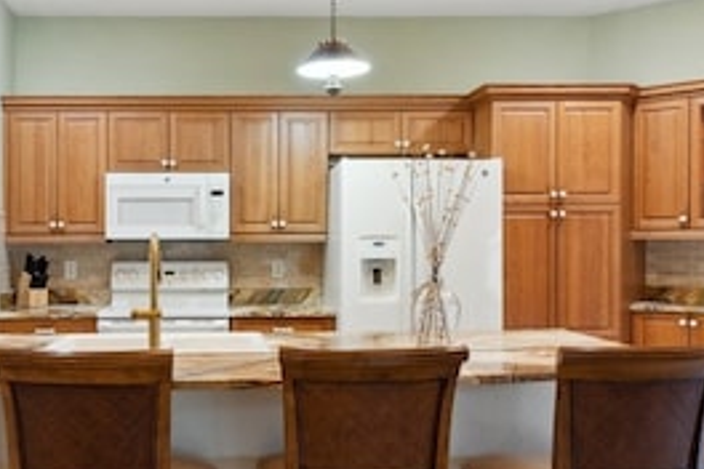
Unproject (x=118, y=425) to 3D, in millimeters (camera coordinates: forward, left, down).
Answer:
(1670, 543, 442)

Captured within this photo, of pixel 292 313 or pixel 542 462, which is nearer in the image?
pixel 542 462

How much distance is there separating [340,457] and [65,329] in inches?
113

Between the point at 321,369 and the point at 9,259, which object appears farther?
the point at 9,259

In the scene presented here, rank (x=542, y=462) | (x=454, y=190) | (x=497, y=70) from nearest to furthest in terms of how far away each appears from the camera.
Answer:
(x=542, y=462), (x=454, y=190), (x=497, y=70)

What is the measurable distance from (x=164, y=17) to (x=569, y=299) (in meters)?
3.06

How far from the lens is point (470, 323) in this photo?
4.42m

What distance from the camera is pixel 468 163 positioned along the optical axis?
14.6 ft

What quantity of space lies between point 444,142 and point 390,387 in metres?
3.31

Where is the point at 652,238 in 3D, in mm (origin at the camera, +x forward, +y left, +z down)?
(4907, -1729, 45)

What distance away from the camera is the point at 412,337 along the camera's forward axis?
112 inches

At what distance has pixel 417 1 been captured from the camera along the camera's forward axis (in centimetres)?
489

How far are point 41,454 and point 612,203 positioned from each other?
12.7 feet

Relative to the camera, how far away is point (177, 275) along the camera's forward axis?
15.6 ft

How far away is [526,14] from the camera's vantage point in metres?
5.30

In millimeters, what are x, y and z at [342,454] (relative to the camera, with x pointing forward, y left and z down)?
(1803, 31, 527)

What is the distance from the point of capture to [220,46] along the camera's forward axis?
4995 mm

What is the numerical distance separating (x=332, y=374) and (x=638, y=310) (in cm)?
354

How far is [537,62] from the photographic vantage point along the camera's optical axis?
5349 millimetres

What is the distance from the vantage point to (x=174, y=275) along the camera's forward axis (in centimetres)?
476

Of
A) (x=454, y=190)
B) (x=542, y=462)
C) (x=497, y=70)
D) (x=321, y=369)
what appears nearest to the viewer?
(x=321, y=369)

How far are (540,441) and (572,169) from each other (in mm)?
2556

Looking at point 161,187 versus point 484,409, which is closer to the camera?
point 484,409
